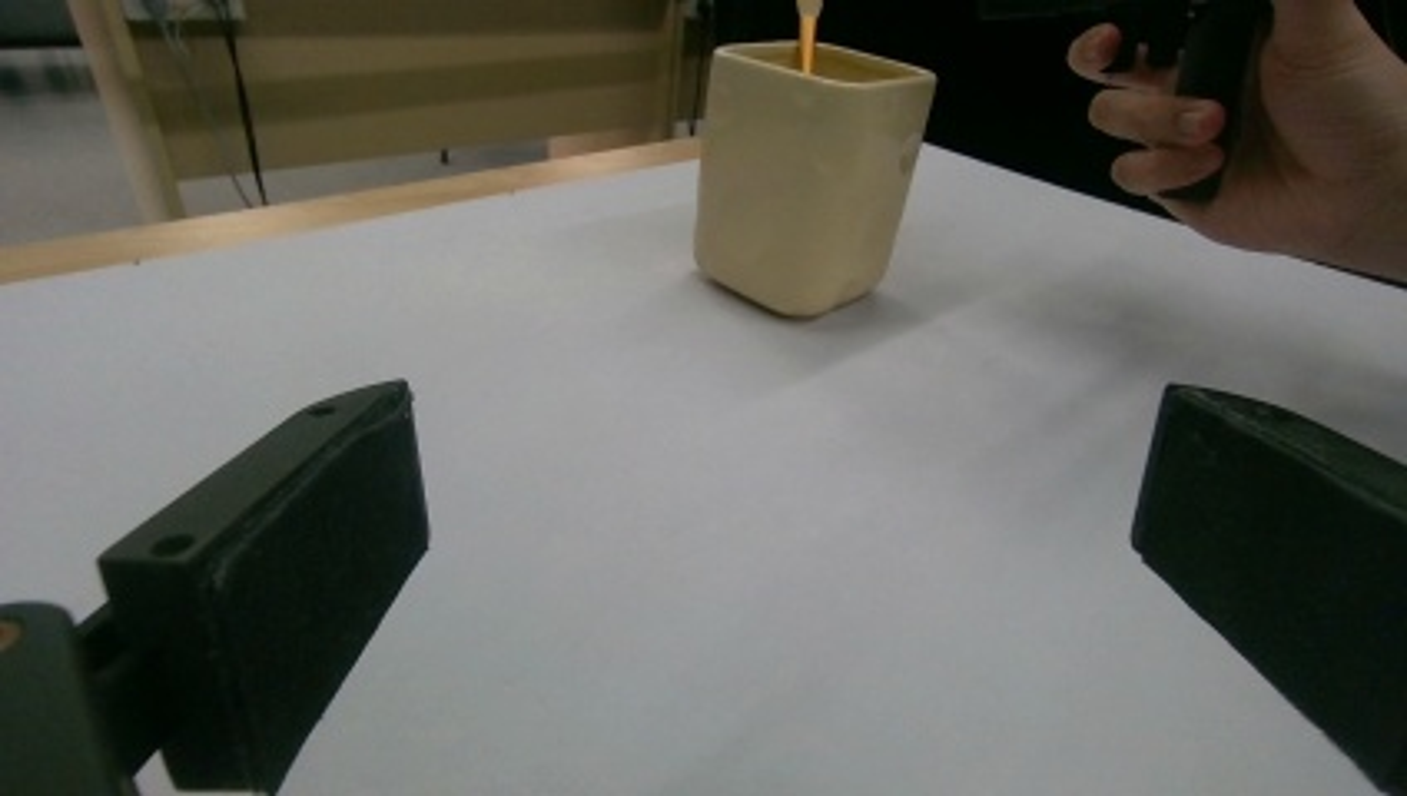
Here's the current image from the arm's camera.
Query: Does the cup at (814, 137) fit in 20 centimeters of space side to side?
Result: Yes
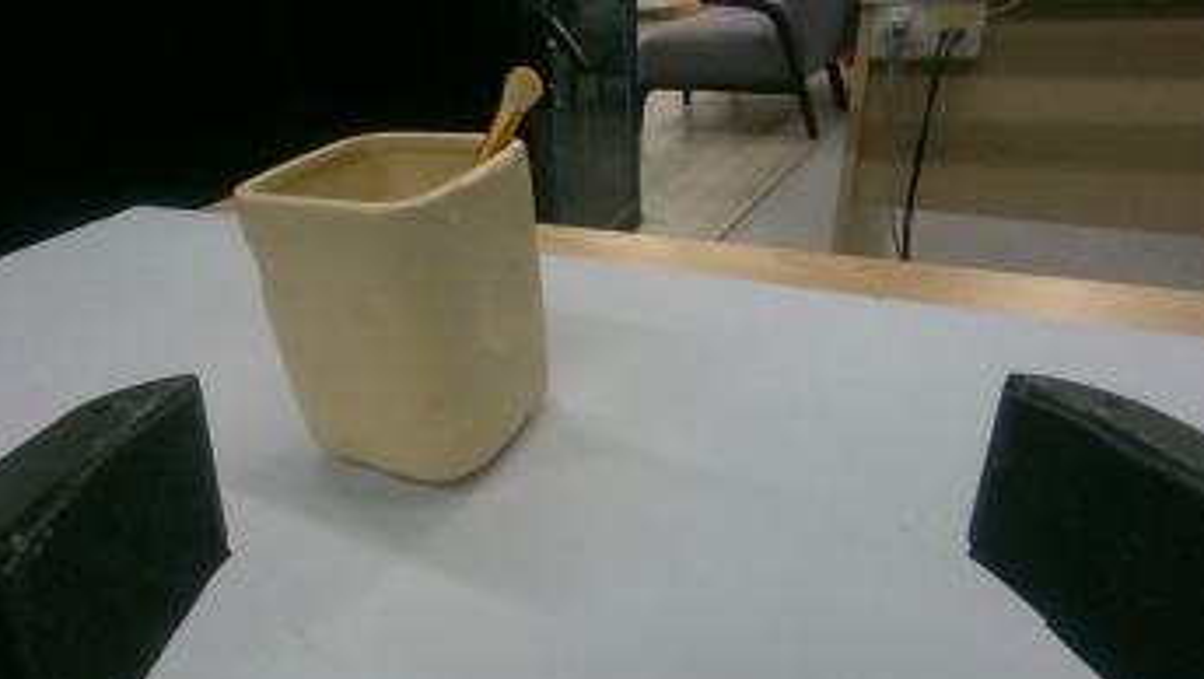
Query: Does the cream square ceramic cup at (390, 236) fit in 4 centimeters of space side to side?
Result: No
